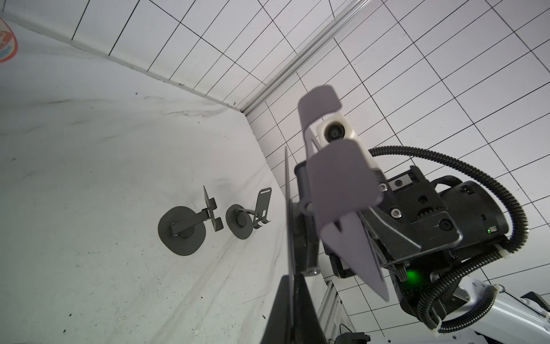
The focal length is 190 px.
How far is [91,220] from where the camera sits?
0.256 m

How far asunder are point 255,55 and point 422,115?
54.3cm

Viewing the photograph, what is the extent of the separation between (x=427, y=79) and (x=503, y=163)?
0.934 ft

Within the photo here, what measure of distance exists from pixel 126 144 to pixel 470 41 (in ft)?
2.819

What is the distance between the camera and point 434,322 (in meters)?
0.201

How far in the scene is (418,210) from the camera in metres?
0.152

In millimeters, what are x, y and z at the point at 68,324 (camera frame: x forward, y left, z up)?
(202, 226, -147)

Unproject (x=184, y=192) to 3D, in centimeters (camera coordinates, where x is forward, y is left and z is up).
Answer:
(39.1, 20.4, -3.7)

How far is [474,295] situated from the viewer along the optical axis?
0.731 ft

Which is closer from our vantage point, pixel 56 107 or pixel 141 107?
pixel 56 107

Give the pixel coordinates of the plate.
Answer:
[290,241]

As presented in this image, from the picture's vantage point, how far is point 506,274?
50.0 centimetres

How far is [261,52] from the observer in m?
0.628

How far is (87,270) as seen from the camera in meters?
0.231

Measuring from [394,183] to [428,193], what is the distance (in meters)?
0.024

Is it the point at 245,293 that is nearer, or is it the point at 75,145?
the point at 75,145

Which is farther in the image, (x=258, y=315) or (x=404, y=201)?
(x=258, y=315)

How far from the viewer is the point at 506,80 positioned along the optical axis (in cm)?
49.8
